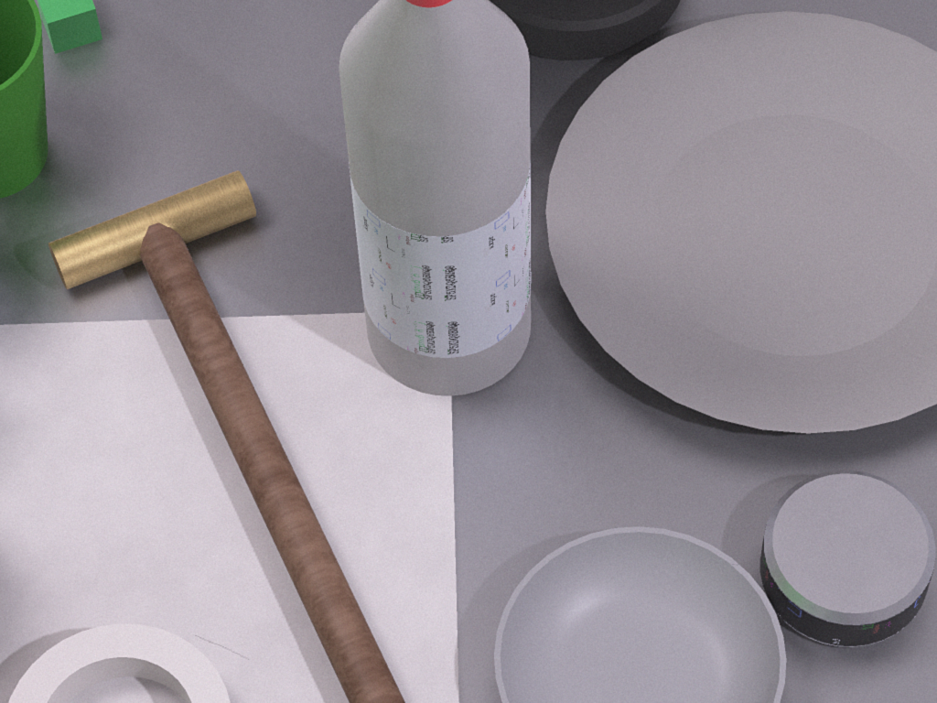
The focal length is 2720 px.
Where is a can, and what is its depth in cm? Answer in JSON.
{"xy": [847, 558], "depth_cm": 134.2}
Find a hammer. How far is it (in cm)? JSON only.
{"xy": [236, 405], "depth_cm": 140.3}
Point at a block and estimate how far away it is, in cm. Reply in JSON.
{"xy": [70, 23], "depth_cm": 153.5}
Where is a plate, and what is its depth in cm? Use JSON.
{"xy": [760, 221], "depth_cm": 148.0}
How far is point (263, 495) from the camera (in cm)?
138.0
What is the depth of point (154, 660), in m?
1.334
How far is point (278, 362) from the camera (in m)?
1.445
